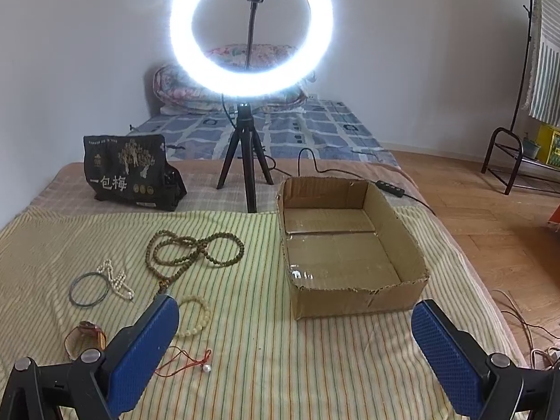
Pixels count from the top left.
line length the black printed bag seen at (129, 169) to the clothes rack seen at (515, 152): 207.7 cm
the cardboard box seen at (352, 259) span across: 19.2 cm
